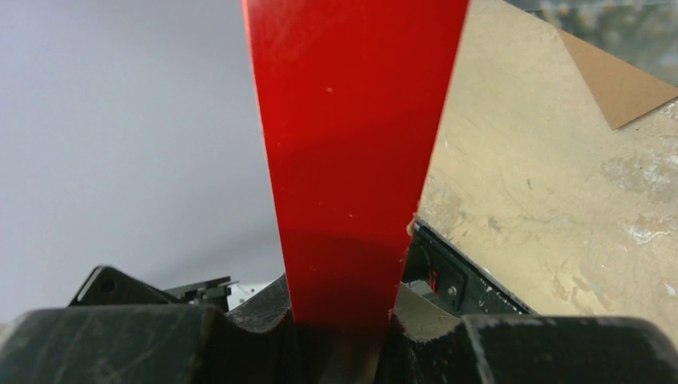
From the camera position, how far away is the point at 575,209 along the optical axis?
33.6 centimetres

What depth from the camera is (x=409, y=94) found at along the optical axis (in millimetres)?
49

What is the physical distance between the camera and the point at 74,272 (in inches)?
26.64

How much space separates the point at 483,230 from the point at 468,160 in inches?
3.76

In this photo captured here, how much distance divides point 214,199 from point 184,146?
12.4 cm

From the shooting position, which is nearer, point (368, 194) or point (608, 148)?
point (368, 194)

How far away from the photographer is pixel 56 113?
561 mm

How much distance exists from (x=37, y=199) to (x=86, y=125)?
0.535ft

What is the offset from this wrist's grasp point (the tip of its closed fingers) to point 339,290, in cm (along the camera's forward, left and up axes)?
(-7.0, -0.1, 0.5)

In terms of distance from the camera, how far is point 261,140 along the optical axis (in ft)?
2.309

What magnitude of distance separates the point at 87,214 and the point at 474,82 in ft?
2.289

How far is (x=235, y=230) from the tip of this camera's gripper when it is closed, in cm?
66.5

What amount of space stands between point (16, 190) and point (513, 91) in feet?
2.560

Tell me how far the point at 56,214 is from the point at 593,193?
81.4 centimetres

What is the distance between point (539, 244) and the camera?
382 millimetres

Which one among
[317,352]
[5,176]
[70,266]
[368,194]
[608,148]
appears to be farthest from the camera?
[70,266]

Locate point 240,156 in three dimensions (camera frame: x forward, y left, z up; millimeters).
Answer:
(702, 213, 82)

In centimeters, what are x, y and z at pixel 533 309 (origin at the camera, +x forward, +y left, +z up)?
(8.1, -4.4, -2.6)

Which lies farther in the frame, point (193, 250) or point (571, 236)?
point (193, 250)

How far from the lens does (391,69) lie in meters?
0.047

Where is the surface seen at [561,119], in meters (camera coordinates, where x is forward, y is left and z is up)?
(0.335, -0.210, 0.075)

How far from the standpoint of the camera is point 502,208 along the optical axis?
1.387 feet

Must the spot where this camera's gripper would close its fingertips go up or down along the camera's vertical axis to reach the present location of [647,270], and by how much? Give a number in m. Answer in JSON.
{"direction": "down", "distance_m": 0.036}

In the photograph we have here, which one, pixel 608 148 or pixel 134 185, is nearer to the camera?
pixel 608 148

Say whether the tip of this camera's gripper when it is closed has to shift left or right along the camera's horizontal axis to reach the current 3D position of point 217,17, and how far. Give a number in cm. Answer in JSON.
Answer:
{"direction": "left", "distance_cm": 21.5}

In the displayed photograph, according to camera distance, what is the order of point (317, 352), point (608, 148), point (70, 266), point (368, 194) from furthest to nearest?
point (70, 266) → point (608, 148) → point (317, 352) → point (368, 194)

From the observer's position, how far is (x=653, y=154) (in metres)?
0.270
